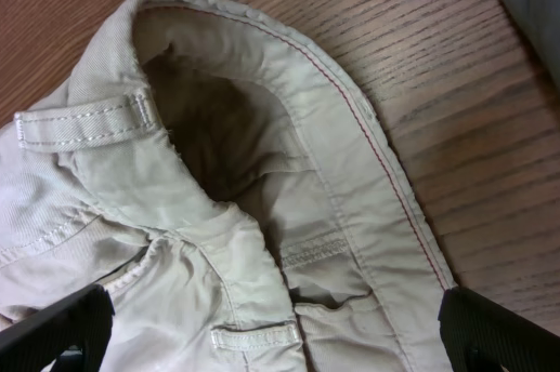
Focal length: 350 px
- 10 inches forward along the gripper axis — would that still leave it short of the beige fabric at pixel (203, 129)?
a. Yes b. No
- b
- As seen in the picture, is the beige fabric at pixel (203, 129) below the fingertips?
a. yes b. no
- b
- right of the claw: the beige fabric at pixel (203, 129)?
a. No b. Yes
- a
